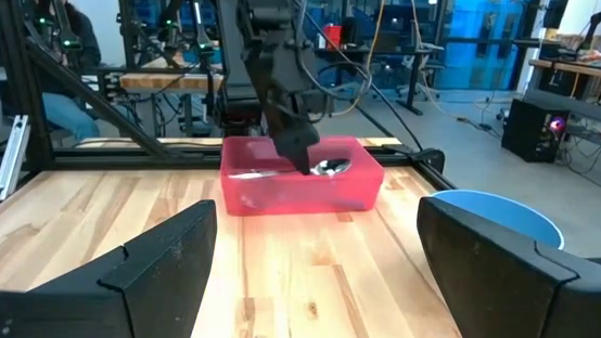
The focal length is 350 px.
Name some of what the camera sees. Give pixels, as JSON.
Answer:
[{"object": "person", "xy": [82, 30]}]

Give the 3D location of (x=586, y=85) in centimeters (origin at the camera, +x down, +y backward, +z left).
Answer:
(-76.0, -318.8, -258.0)

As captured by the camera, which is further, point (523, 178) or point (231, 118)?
point (523, 178)

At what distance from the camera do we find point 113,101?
1716 millimetres

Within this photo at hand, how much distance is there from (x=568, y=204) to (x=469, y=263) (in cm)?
295.1

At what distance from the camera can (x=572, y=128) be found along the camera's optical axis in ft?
10.113

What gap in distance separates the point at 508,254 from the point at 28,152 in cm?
76.2

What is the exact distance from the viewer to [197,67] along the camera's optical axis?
1.718 m

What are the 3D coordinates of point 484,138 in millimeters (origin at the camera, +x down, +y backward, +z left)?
(-324, -3691, -1911)

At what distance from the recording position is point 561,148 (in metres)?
3.146

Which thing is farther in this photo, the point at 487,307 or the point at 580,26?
the point at 580,26

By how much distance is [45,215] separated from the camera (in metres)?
0.511

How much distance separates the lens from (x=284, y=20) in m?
0.480

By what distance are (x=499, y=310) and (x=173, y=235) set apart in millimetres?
76

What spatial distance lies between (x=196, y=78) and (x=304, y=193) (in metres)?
1.263

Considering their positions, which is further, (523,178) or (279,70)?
(523,178)

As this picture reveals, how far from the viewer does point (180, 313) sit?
83 mm

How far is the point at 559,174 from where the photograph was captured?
9.439 feet
